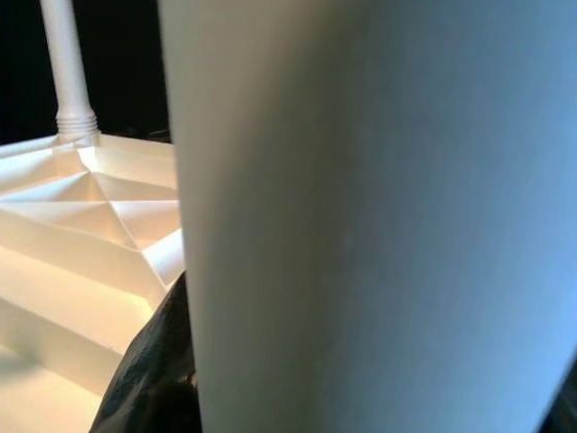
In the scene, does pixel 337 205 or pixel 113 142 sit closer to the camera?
pixel 337 205

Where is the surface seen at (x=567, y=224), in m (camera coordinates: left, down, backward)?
(-0.033, 0.001, -0.049)

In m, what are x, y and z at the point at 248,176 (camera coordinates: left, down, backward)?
(0.005, -0.005, -0.051)

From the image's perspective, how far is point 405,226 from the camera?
49 millimetres

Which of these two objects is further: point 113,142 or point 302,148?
point 113,142

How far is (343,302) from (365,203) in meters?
0.01

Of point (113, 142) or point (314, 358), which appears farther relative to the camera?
point (113, 142)

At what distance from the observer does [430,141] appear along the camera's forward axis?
0.150 feet

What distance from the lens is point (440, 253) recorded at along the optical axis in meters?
0.05

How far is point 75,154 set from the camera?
1.550 feet

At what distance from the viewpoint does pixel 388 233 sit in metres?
0.05

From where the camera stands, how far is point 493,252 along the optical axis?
50 millimetres

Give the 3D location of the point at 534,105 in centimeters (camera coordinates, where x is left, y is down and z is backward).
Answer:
(-2.6, -1.2, -4.4)

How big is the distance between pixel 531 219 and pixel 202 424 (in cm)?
5.5

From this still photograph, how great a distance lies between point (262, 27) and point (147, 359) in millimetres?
51

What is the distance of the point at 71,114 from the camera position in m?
0.49

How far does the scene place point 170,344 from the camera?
0.07 metres

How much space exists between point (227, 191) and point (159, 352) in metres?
0.03

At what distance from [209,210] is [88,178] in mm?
409

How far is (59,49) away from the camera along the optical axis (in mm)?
471

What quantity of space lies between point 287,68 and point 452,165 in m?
0.02
